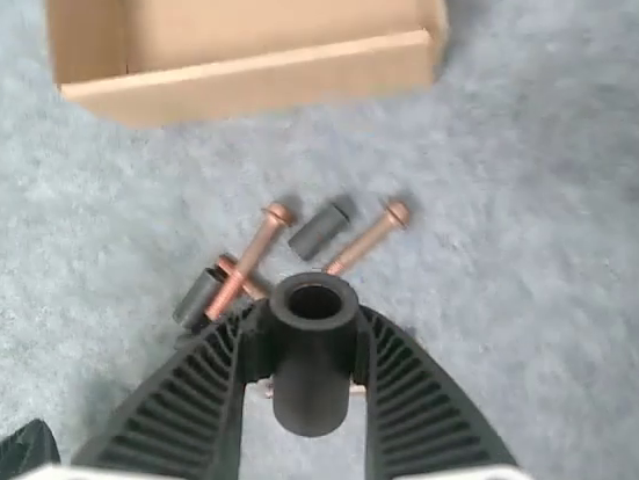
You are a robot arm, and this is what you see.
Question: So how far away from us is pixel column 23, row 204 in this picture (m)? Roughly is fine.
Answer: around 0.34 m

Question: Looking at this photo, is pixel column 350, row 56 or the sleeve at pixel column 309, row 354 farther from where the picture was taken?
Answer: pixel column 350, row 56

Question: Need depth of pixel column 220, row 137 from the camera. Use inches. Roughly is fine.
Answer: around 13 in

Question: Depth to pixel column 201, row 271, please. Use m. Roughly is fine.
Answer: around 0.32 m

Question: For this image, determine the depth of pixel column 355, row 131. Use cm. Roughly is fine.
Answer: around 30 cm

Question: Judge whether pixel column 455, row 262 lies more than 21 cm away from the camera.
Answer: yes

